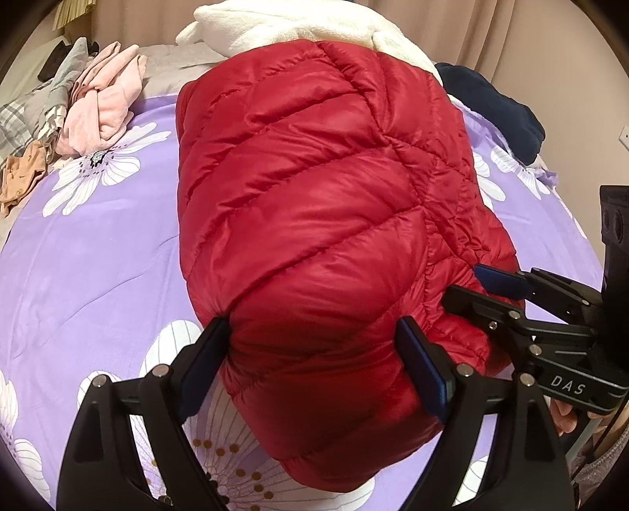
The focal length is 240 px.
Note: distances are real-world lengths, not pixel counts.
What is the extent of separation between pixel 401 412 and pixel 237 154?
13.0 centimetres

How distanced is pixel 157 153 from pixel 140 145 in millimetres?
65

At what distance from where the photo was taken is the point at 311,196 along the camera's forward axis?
0.291 feet

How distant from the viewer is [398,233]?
9.6cm

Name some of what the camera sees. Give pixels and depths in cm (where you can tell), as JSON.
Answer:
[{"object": "dark blue garment", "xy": [491, 106], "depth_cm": 36.6}, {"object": "purple flowered bedspread", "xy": [91, 252]}]

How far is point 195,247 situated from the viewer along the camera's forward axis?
0.10 metres

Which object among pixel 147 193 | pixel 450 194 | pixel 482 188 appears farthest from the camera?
pixel 482 188

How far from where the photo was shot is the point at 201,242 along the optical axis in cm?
10.2

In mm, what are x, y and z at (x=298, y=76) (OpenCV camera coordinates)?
(-8, -91, 96)

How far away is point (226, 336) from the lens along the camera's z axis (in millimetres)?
96

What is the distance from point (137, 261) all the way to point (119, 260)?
0.076ft

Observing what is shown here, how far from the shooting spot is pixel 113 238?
0.19 m

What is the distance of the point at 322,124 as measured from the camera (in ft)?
0.30

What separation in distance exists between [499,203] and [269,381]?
0.41m

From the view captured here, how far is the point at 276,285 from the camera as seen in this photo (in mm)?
85

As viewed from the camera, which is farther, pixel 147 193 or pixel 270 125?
pixel 147 193

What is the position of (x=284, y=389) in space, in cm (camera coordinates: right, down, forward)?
(-1.2, 5.3, 8.6)

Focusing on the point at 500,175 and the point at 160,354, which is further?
the point at 500,175
